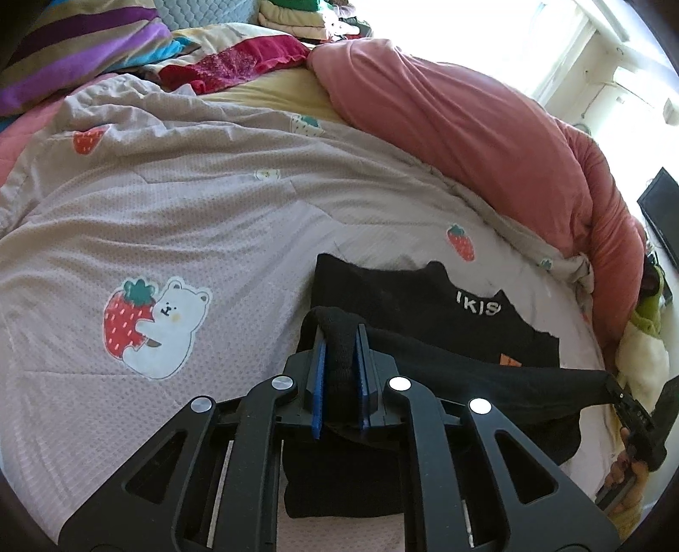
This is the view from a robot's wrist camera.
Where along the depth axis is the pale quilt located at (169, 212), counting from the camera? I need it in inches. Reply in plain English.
Its depth is about 8.2 inches.
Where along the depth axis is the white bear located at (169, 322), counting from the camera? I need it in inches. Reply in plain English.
Its depth is about 6.7 inches.
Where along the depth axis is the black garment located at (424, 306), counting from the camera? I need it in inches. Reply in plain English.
Its depth is about 10.4 inches.
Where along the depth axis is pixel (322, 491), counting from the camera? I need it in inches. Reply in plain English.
Its depth is about 5.0 inches.
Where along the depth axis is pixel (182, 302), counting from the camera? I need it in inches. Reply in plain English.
Its depth is about 7.3 inches.
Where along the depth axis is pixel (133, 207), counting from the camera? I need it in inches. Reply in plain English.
Its depth is about 7.8 inches.
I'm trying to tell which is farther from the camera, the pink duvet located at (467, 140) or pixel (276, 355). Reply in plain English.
That's the pink duvet located at (467, 140).
